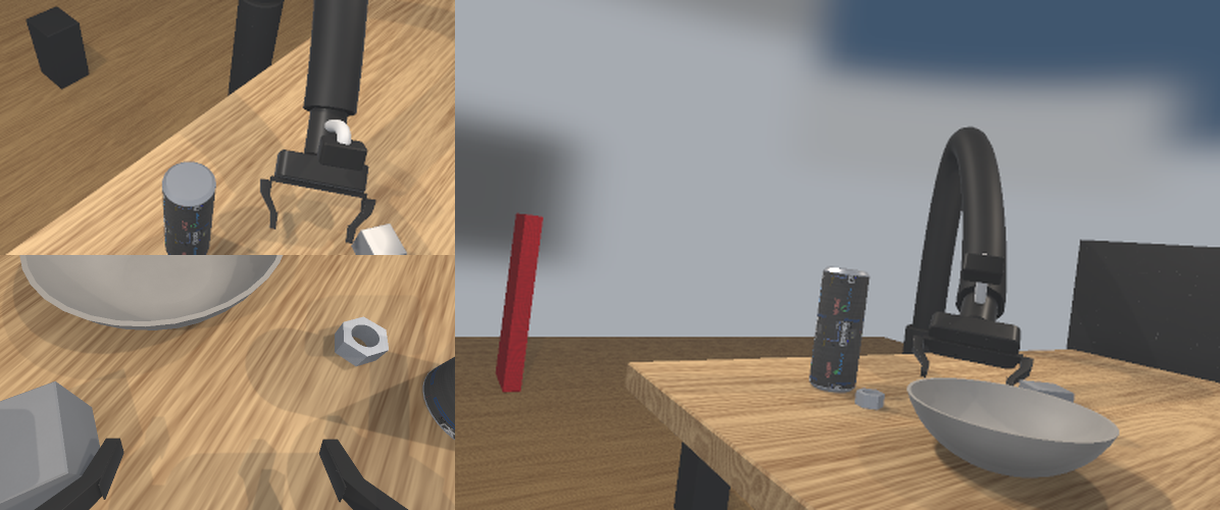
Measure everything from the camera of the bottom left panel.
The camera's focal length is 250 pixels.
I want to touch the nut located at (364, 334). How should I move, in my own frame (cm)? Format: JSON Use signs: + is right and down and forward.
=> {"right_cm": 9.3, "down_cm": -1.9, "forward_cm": 7.4}
